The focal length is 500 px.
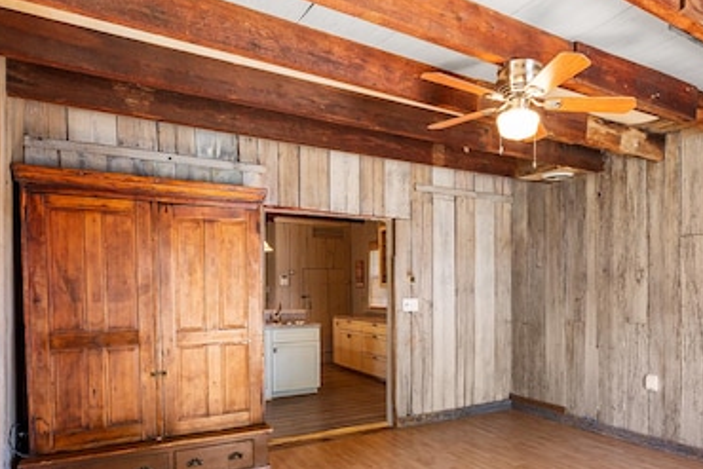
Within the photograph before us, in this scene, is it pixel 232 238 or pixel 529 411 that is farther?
pixel 529 411

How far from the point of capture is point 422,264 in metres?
5.20

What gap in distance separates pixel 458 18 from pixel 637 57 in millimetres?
1378

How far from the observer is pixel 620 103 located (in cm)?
235

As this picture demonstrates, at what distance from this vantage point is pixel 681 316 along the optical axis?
12.8ft

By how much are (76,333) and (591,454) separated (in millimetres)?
4036

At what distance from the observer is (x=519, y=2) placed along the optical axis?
252 centimetres

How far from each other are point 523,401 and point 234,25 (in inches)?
185

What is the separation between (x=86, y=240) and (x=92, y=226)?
0.31 feet

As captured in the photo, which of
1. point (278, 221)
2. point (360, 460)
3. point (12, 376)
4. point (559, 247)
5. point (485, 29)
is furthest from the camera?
point (278, 221)

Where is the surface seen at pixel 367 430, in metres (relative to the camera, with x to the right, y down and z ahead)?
(0.18, 1.97, 4.78)

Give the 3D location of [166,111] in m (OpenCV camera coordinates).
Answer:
(-1.27, -0.84, 3.90)

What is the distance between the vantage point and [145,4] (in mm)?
2551

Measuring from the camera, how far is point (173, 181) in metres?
3.65

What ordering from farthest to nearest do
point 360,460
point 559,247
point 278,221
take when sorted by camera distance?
1. point 278,221
2. point 559,247
3. point 360,460

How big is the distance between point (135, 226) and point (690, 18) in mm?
3358

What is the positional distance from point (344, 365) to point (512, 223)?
3.92 metres

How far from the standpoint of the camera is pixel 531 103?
2.59m

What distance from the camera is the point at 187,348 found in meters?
3.65

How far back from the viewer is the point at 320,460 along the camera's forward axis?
4.03 meters

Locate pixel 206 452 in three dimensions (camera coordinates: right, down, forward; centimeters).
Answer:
(-101, 158, 355)

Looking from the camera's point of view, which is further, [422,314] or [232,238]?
[422,314]

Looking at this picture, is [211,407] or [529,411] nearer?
[211,407]
